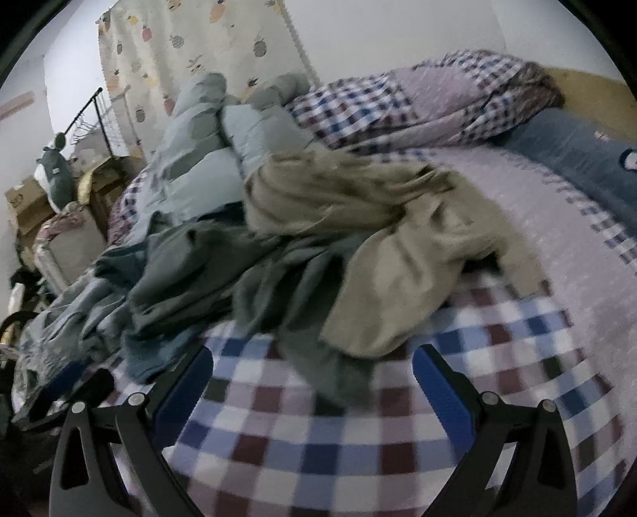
Relative to the camera, the spot at pixel (164, 220) sits at a depth of 456 mm.
distance from the spot at pixel (164, 220) to the beige garment at (382, 247) is roughly 465 mm
Of the spot at pixel (227, 255) and the spot at pixel (198, 249), the one in front from the camera's view is the spot at pixel (198, 249).
Comparing how far the spot at pixel (233, 352) and the spot at pixel (225, 137) are from the camera, the farther is the spot at pixel (225, 137).
The estimated depth of the beige garment at (382, 247) from the camera is 231 mm.
Ranking the spot at pixel (128, 222) and the spot at pixel (283, 190) by depth, the farther comes out as the spot at pixel (128, 222).
Measured point to point, the spot at pixel (283, 190) and the spot at pixel (233, 352) are 163 mm apart.
The distance separating the spot at pixel (227, 255) and the spot at pixel (225, 137) is roughly 381 mm.
